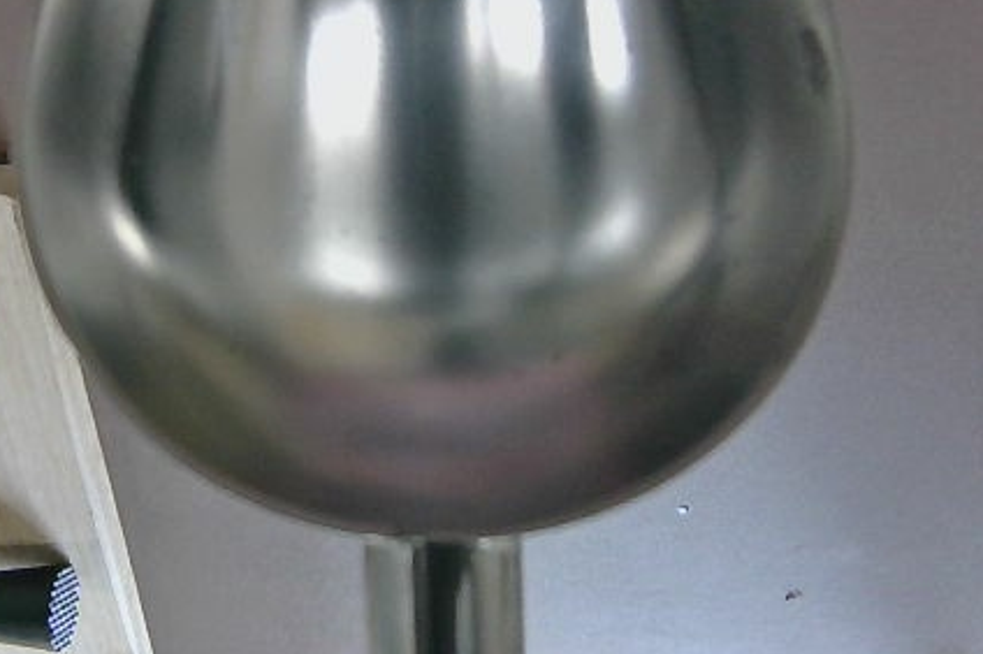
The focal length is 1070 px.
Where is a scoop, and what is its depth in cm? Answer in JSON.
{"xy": [437, 170], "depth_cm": 11.5}
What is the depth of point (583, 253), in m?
0.119
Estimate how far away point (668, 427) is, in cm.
13.0
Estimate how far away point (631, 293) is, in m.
0.122
